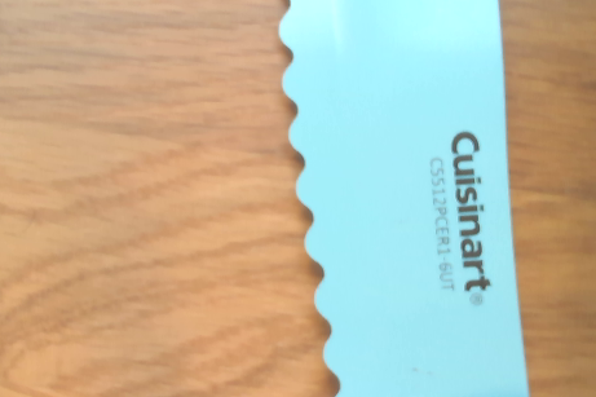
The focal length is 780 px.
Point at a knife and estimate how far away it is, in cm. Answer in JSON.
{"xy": [391, 27], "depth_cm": 14.6}
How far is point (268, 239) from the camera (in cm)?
14.7
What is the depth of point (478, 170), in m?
0.144
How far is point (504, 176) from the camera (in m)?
0.145
